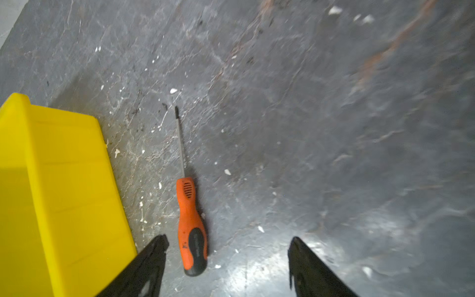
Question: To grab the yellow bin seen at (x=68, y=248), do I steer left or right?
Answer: Left.

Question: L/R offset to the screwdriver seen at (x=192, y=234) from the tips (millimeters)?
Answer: Just about 32 millimeters to the left.

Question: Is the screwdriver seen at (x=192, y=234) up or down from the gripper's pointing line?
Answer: Move down.

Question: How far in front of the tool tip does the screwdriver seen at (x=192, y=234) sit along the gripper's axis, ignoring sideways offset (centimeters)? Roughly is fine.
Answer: Approx. 4 centimeters.

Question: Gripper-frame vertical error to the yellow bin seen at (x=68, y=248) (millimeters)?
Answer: Shift 50 millimeters down.

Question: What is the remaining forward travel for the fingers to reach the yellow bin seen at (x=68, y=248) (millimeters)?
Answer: That'd be 31 millimeters.

